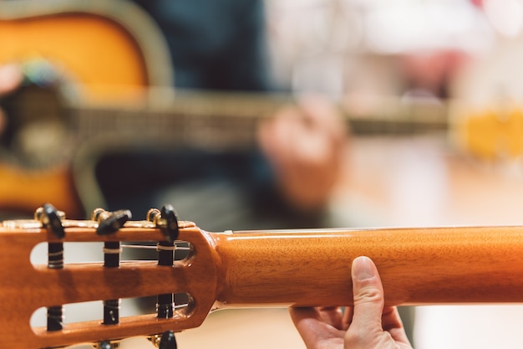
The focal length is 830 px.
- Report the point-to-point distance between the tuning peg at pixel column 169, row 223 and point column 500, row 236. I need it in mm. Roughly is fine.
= 259
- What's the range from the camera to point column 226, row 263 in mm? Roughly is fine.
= 611
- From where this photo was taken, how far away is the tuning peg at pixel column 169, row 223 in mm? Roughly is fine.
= 572
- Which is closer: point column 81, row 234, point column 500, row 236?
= point column 81, row 234
